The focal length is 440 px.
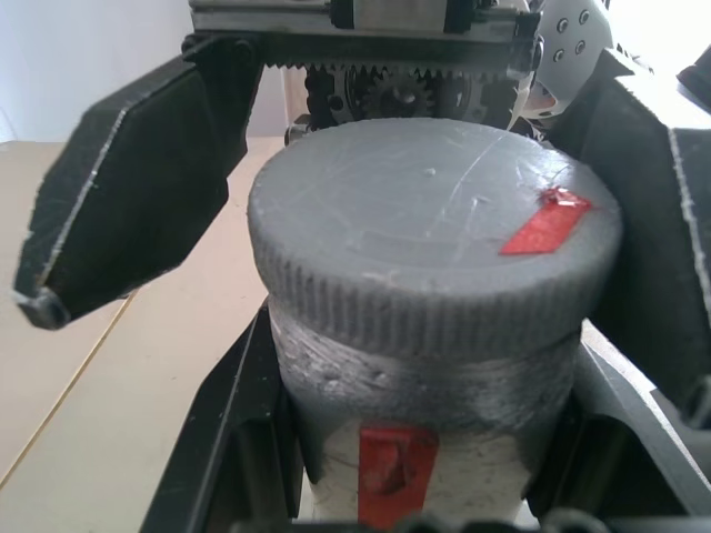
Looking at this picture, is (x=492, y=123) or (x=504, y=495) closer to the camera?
(x=504, y=495)

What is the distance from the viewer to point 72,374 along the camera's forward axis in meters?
0.300

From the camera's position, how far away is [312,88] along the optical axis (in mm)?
97

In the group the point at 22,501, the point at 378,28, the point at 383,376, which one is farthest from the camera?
the point at 22,501

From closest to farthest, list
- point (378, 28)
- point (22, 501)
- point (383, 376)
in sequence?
point (383, 376) → point (378, 28) → point (22, 501)

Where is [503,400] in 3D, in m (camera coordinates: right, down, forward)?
(0.018, 0.017, 0.054)

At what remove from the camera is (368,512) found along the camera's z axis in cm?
6.7

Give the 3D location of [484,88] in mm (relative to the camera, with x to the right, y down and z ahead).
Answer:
(26, -36, 86)

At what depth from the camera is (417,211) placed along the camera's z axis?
54 millimetres

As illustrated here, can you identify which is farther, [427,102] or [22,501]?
[22,501]

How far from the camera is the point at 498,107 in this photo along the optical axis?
3.47 inches

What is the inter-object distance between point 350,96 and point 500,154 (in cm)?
4.6

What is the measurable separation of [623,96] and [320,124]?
65mm

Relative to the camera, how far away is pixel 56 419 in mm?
271

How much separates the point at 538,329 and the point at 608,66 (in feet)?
0.159

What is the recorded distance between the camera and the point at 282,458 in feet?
0.206

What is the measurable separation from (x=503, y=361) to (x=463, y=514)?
31 mm

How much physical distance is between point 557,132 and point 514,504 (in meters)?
0.068

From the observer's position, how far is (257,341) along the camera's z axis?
70 mm

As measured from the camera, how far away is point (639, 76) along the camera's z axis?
0.210 feet

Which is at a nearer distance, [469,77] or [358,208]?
[358,208]

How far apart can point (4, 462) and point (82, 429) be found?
0.040 m

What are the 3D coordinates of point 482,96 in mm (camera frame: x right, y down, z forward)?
(25, -35, 88)
